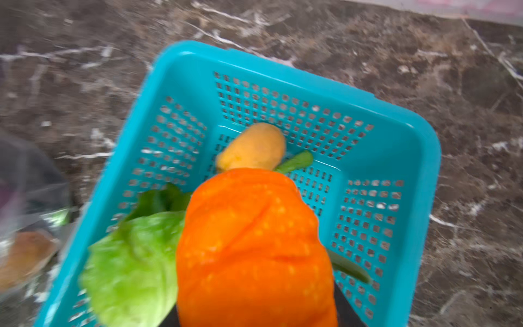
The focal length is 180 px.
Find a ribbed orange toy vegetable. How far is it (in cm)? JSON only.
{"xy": [255, 269], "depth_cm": 5.4}
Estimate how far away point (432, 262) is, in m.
0.23
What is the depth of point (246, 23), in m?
0.30
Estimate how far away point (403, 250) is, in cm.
14.0
